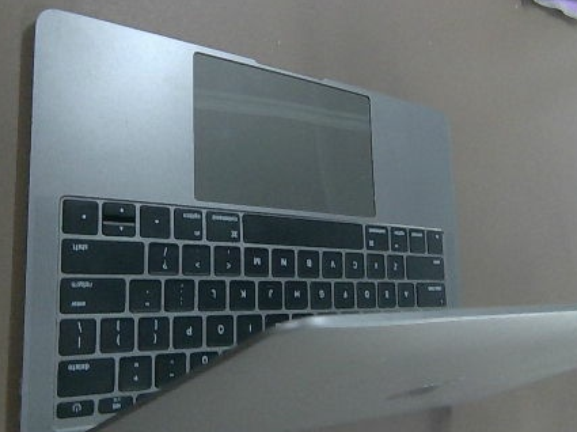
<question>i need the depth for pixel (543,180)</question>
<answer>57.3 centimeters.</answer>
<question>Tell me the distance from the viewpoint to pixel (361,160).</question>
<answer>42.4 centimeters.</answer>
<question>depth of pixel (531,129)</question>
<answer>57.2 centimeters.</answer>
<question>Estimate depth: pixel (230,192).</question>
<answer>35.7 centimeters.</answer>
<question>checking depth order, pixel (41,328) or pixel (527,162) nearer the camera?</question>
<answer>Pixel (41,328).</answer>
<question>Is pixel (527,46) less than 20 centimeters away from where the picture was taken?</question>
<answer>Nope.</answer>
